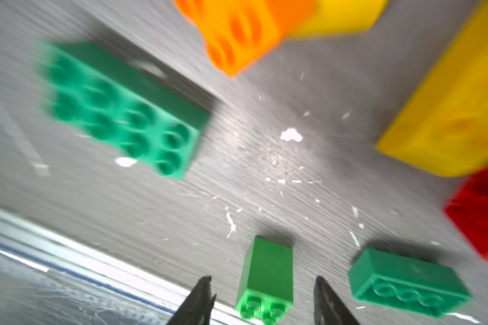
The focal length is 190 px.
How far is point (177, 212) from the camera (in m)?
0.152
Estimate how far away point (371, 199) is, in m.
0.123
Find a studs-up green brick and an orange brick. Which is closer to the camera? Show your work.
Studs-up green brick: pixel (103, 96), depth: about 8.8 cm
Orange brick: pixel (241, 27), depth: about 5.9 cm
Comparison: 5.9 < 8.8
Answer: orange brick
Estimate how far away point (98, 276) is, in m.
0.222
